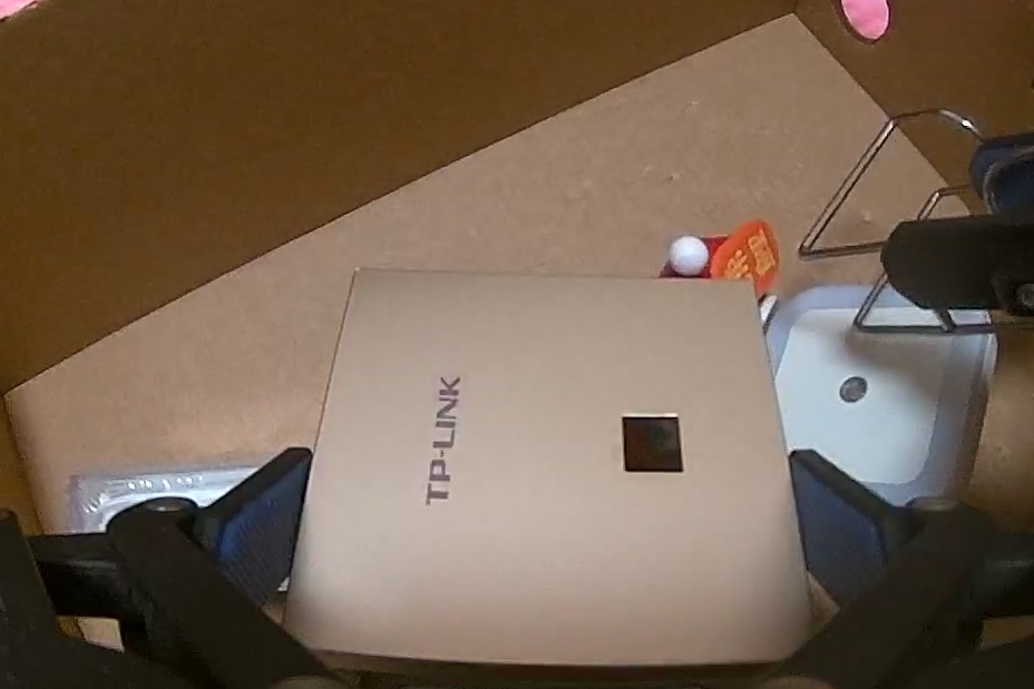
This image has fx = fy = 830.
In the picture, would the brown cardboard box at (376, 0) be moved right or left to get to the flat gold TP-LINK box at (554, 479)? right
Does the flat gold TP-LINK box at (554, 479) have a width smaller than 19 cm? Reply YES or NO. YES
The flat gold TP-LINK box at (554, 479) stays where it is. Does the brown cardboard box at (376, 0) need to move up or down in the image to get there? down
